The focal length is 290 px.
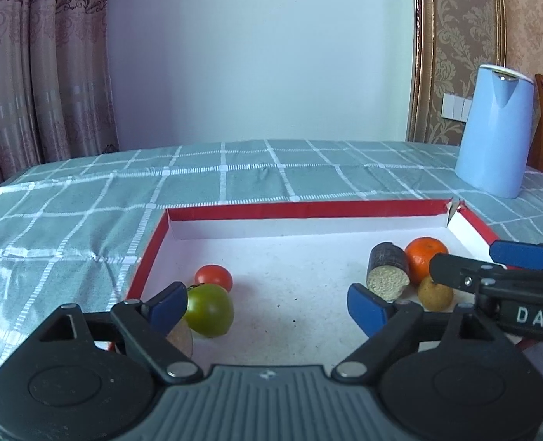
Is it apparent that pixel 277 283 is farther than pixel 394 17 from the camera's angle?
No

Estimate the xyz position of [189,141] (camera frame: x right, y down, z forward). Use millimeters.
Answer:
(-342, -328, 1140)

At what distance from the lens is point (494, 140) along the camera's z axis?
0.38 meters

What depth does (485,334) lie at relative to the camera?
6.8cm

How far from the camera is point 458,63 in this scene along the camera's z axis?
758 mm

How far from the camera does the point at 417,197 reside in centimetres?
37.6

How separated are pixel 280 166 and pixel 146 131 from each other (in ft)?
3.05

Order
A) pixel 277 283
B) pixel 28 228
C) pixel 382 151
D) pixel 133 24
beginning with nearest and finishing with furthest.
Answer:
pixel 277 283 < pixel 28 228 < pixel 382 151 < pixel 133 24

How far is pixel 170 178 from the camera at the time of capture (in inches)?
16.16

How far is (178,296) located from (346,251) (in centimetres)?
17.7

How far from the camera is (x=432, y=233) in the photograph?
0.949ft

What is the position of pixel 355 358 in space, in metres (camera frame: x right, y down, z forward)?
(0.021, 0.035, 0.065)

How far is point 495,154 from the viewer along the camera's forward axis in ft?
1.26

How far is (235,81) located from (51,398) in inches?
44.25

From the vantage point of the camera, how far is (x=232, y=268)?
240 mm

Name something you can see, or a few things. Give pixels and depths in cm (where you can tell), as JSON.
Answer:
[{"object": "checked green tablecloth", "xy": [82, 219], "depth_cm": 30.4}, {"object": "small brown pear-like fruit", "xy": [435, 293], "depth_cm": 18.7}, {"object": "red tomato", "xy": [214, 277]}, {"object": "green tomato", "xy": [210, 310], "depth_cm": 16.7}, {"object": "tall blue kettle", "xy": [494, 131], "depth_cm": 37.6}]

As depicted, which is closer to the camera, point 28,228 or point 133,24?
point 28,228

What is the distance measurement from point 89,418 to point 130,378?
0.02 metres
